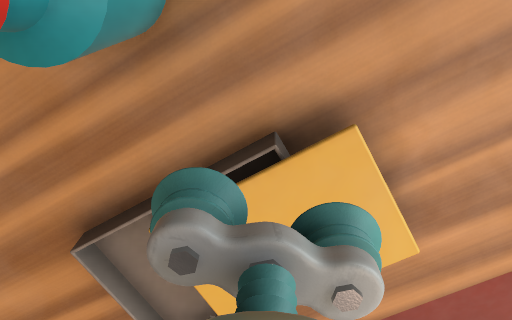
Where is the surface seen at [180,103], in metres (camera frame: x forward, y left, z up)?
(0.264, 0.052, 0.039)

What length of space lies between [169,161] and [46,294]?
183 mm

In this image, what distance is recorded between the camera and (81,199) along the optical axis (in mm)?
300

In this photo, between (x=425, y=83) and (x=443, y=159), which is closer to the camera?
(x=425, y=83)

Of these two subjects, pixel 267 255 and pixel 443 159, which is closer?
pixel 267 255

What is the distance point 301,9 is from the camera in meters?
0.236

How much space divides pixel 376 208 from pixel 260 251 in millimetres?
169

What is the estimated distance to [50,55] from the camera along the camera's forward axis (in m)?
0.156

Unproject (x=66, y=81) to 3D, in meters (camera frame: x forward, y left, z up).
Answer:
(0.260, 0.129, 0.054)

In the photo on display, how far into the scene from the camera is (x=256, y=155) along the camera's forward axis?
250mm

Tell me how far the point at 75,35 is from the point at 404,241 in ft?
0.766

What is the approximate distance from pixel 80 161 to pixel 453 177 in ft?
0.908

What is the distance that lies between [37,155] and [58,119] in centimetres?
3.6

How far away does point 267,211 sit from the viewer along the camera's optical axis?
25.8 centimetres

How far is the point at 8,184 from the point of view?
296mm

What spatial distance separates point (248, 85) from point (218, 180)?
0.479ft

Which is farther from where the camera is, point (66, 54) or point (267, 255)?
point (66, 54)

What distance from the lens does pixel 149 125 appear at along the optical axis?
272 mm

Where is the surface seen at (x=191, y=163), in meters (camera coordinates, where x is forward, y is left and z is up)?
(0.283, 0.048, -0.003)

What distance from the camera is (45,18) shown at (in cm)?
14.2

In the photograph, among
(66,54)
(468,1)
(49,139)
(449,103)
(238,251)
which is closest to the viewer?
(238,251)

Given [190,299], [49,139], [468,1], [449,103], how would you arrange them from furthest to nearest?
[190,299], [49,139], [449,103], [468,1]

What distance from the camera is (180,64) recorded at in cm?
25.3
